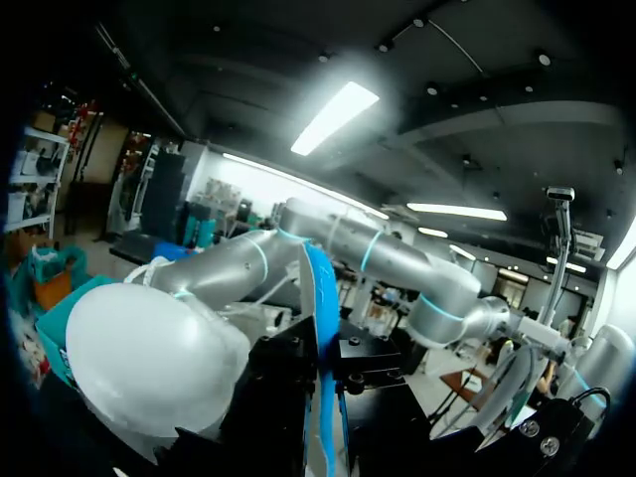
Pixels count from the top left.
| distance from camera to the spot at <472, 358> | 2.8 metres |
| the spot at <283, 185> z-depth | 5.0 metres |
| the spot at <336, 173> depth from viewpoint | 5.0 metres |
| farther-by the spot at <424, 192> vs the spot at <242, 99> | 1.2 metres |
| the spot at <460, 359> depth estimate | 2.7 metres |
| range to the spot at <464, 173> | 2.9 metres |
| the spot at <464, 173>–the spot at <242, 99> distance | 4.2 metres |
